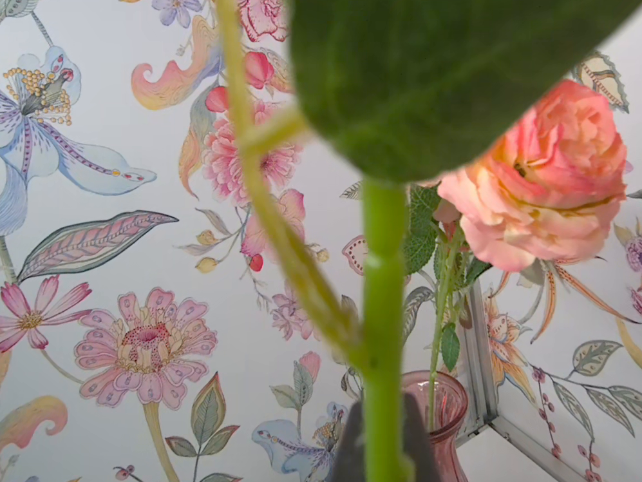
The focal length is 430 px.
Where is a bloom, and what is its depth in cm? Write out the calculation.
Pixel: (138, 345)
Edges: (143, 403), (147, 297)
Apparent size = √((147 - 143)² + (403 - 297)²) = 106 px
Real size ≈ 12.3 cm
Depth = focal length × real size / apparent size = 430 × 12.3 / 106 = 49.9 cm
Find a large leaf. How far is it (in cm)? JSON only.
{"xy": [82, 245], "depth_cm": 49.1}
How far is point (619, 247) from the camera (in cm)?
47.2
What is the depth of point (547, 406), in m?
0.621
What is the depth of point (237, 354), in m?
0.575
